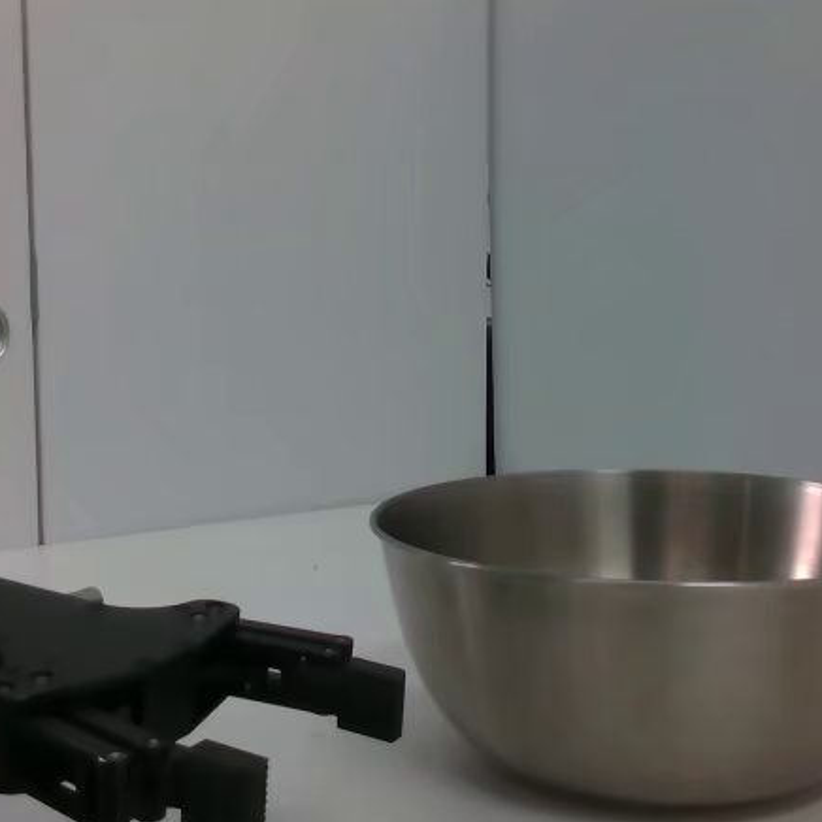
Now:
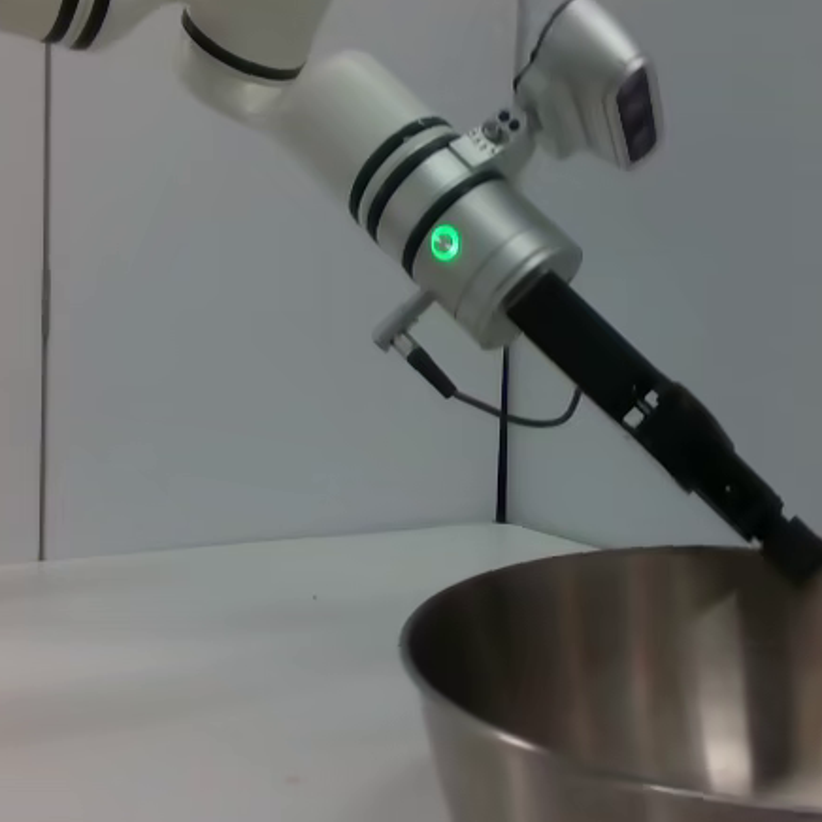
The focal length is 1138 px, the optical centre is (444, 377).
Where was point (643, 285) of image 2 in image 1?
[623, 250]
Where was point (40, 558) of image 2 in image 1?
[40, 543]
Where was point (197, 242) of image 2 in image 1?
[180, 224]
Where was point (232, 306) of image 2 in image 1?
[218, 287]
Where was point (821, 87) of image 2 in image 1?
[791, 48]
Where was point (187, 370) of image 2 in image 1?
[177, 352]
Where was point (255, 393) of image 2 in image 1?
[244, 372]
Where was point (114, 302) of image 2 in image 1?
[101, 287]
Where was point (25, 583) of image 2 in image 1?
[28, 567]
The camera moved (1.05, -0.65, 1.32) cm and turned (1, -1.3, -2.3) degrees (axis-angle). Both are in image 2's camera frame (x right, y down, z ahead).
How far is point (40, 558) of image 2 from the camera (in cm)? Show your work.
In image 1: (40, 543)
Lens distortion: small
Without the rotation = (40, 543) rotated by (-1, 1.3, 2.3) degrees = (61, 546)
Shift in x = 61 − 40 = 21 px
Pixels from centre = 61 − 444 = -383 px
Depth = (focal length × move right − pixels from centre × move ahead) ÷ shift = (1138 × 1.05 − (-383) × 1.32) ÷ 21 = (1194.9 − (-505.56)) ÷ 21 = 1700.46 ÷ 21 = 81.0 cm
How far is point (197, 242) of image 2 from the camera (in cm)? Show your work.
In image 1: (180, 224)
Lens distortion: small
Without the rotation = (180, 224) rotated by (-1, 1.3, 2.3) degrees = (214, 235)
Shift in x = 214 − 197 = 17 px
Pixels from centre = 214 − 444 = -230 px
Depth = (focal length × move right − pixels from centre × move ahead) ÷ shift = (1138 × 1.05 − (-230) × 1.32) ÷ 17 = (1194.9 − (-303.6)) ÷ 17 = 1498.5 ÷ 17 = 88.1 cm
